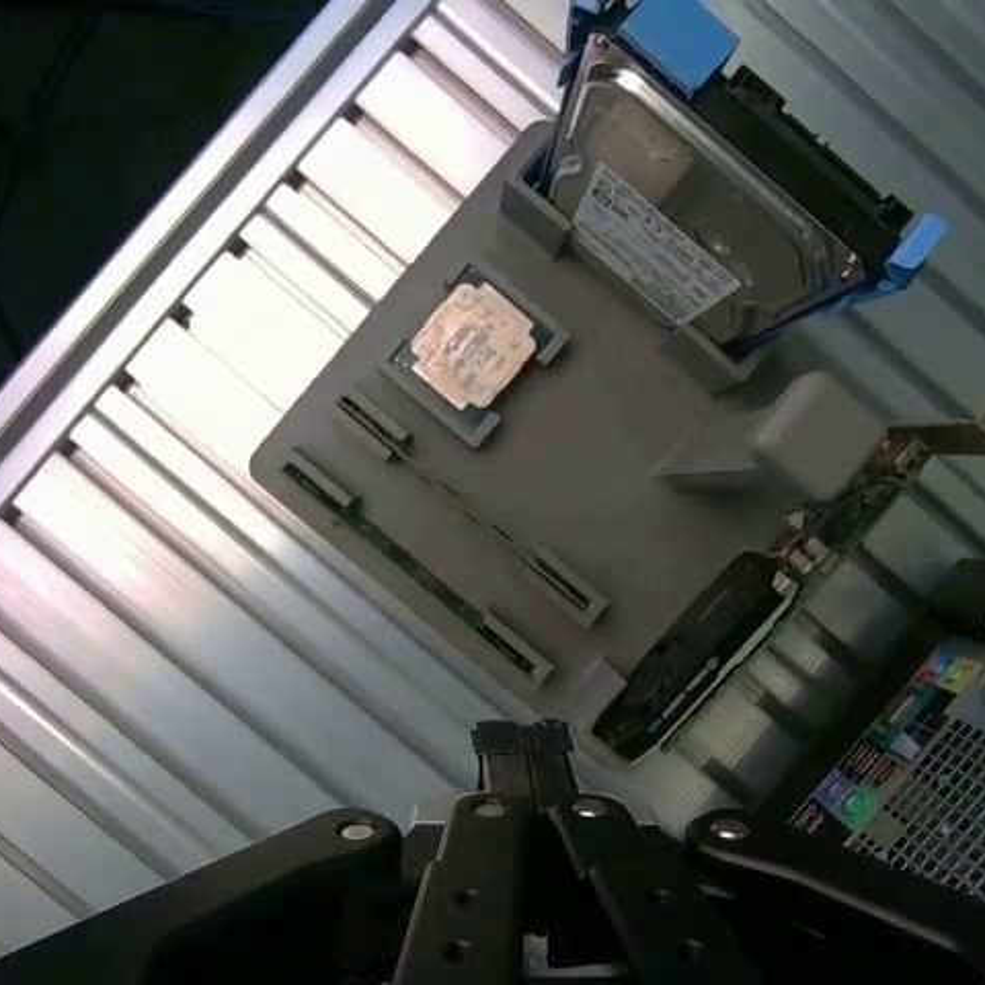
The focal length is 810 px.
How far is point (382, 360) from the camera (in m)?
0.35
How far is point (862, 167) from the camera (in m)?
0.37
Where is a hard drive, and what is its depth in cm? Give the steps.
Location: (711, 204)
Edge pixels: (573, 82), (823, 301)
Span in pixels = √((823 − 573)² + (301 − 82)²) = 332 px
Real span ≈ 10.0 cm
Depth = focal length × real span ÷ span in pixels = 810 × 10.0 ÷ 332 = 24.4 cm
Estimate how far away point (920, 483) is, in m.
0.37
